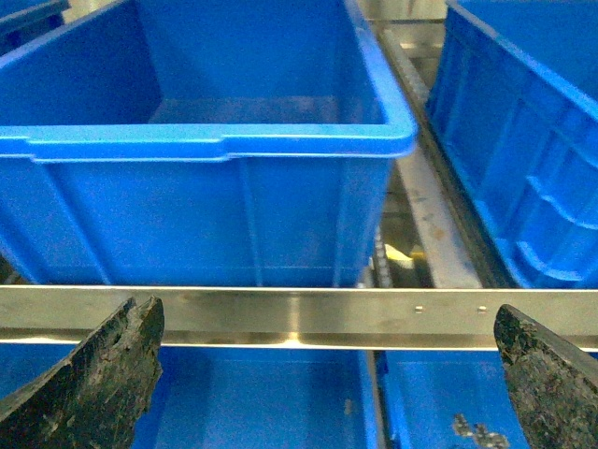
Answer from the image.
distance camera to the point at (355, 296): 28.6 cm
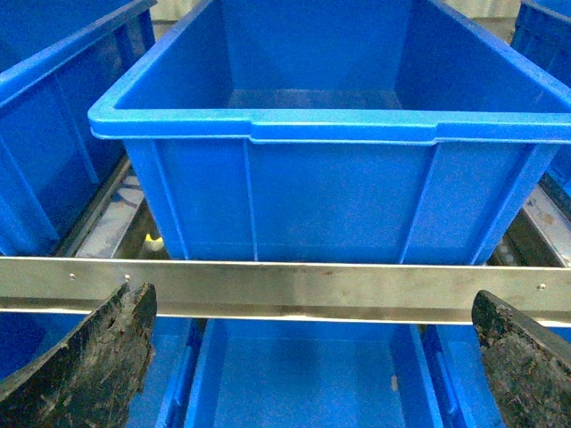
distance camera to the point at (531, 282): 30.4 cm
